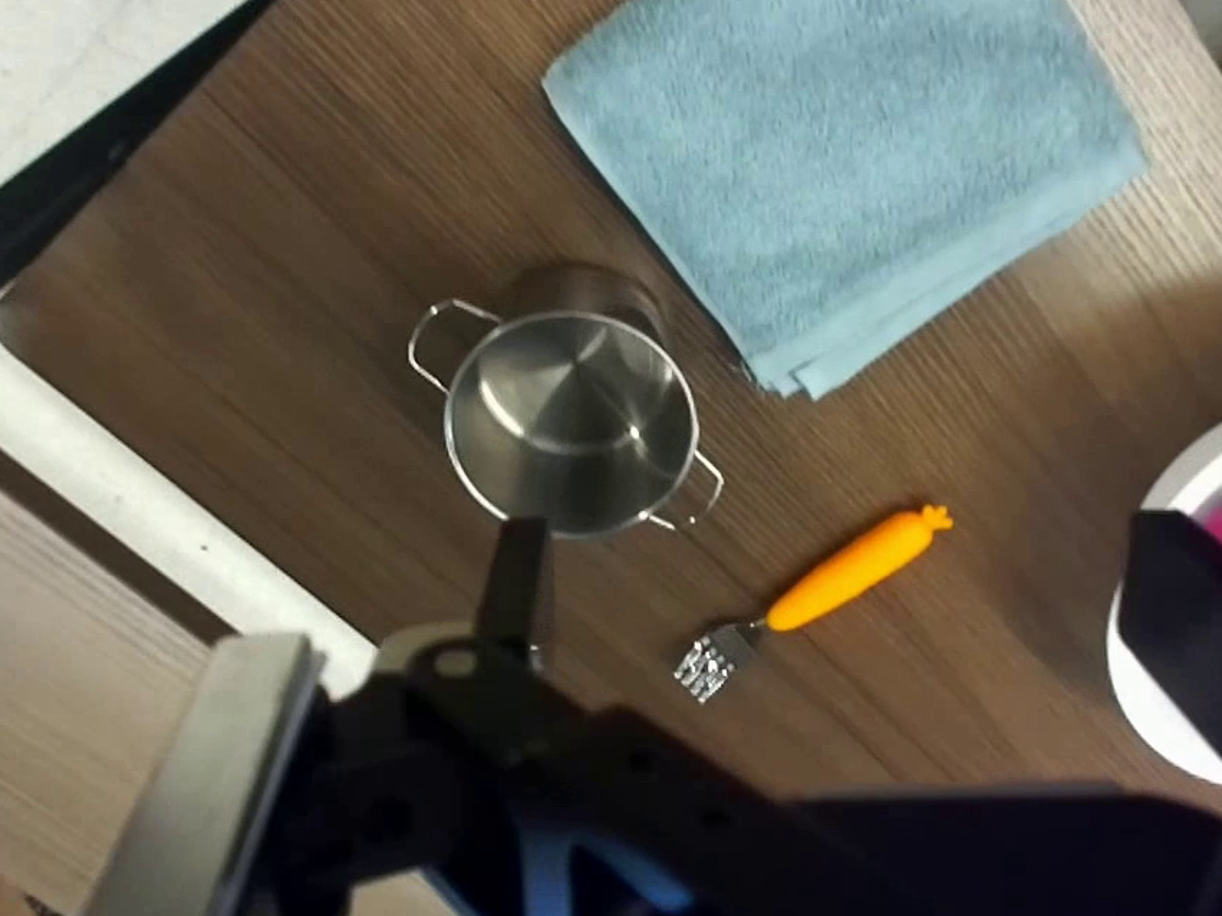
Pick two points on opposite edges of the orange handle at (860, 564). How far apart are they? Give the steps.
Physical size ≈ 9.8 cm
Endpoints: (768, 626), (944, 509)
Apparent size = sqrt((944 - 768)^2 + (626 - 509)^2) = 211 px
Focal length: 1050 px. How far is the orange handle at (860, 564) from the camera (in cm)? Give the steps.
Distance = focal length * physical size / apparent size = 1050 * 9.8 / 211 = 48.8 cm
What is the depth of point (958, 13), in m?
0.375
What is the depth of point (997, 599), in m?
0.516
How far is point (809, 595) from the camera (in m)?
0.490
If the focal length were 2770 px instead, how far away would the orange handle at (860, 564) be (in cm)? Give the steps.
Distance = focal length * physical size / apparent size = 2770 * 9.8 / 211 = 128.7 cm
